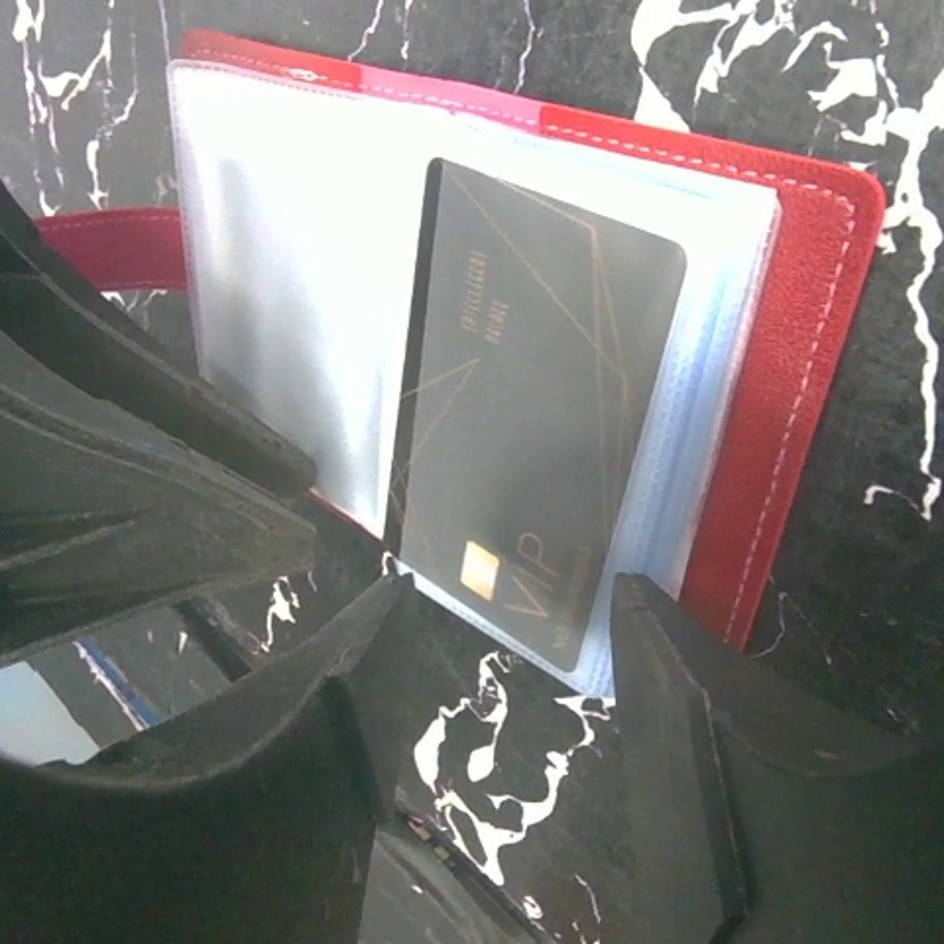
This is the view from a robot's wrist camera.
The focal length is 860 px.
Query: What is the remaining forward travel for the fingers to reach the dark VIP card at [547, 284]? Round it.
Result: around 0.04 m
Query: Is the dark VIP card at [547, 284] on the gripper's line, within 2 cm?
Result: no
